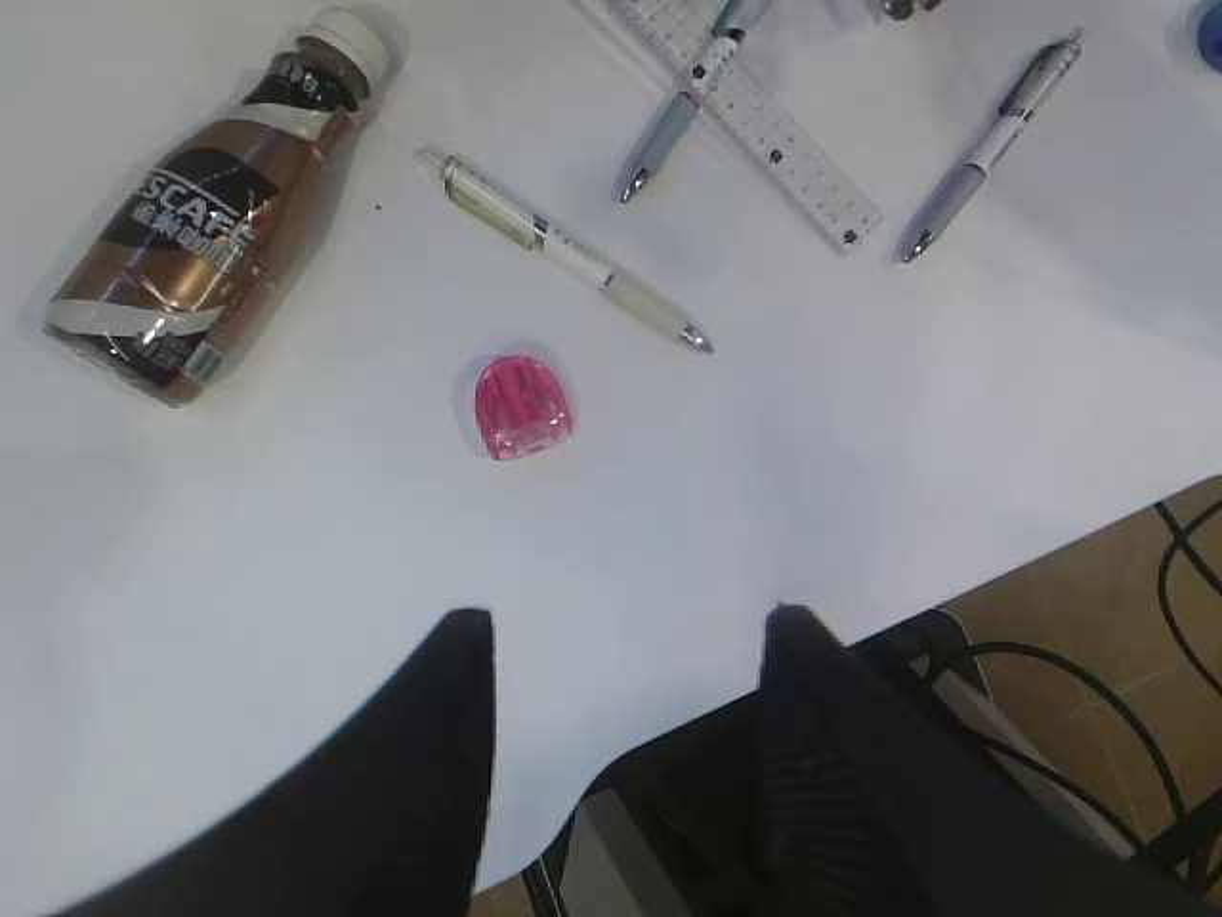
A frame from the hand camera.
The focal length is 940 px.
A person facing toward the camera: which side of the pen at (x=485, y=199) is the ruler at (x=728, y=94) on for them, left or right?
left
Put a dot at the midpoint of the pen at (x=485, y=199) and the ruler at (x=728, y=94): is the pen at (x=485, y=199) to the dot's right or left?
left
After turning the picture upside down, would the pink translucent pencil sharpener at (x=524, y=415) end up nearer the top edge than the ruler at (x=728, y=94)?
yes
